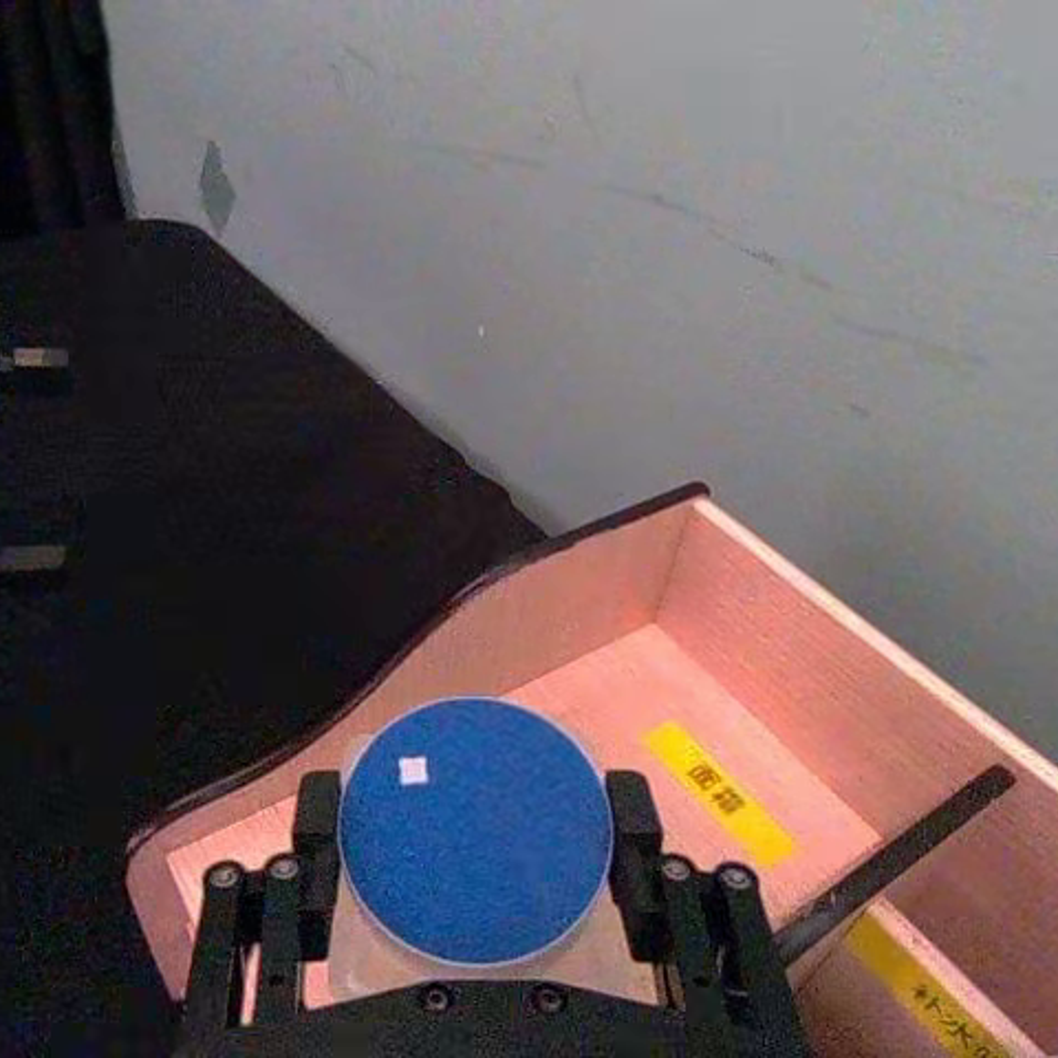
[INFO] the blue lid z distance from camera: 14.8 cm
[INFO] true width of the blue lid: 4.5 cm
